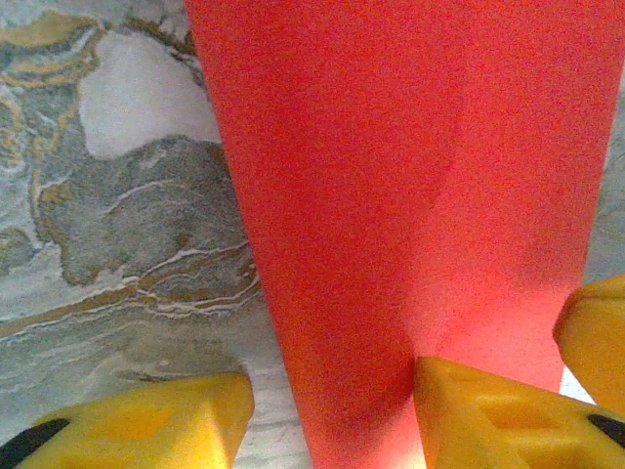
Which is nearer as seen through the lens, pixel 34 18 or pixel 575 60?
pixel 34 18

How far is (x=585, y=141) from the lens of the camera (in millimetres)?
90

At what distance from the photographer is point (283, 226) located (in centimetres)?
7.1

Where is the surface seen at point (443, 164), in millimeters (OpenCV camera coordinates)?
(26, -14, 78)

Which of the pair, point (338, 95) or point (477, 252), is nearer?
point (338, 95)

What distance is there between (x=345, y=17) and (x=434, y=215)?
0.04 meters

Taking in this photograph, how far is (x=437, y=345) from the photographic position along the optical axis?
0.10 m

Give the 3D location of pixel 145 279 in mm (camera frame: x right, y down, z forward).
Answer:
(-32, 8, 71)

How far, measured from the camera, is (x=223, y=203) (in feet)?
0.23

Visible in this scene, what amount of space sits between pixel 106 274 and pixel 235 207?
0.085ft

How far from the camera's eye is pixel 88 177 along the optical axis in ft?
0.20

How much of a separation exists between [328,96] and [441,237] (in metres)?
0.04

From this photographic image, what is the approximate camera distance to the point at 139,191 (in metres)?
0.06

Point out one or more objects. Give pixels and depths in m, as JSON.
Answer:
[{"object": "thin bright red paper sheet", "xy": [391, 196], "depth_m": 0.076}, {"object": "grey marbled bench", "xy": [116, 225], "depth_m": 0.065}]

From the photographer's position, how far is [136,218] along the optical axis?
6.6 cm

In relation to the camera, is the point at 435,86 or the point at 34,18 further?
the point at 435,86

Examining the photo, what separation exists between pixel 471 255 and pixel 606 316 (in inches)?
1.12

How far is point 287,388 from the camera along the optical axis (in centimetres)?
9.4
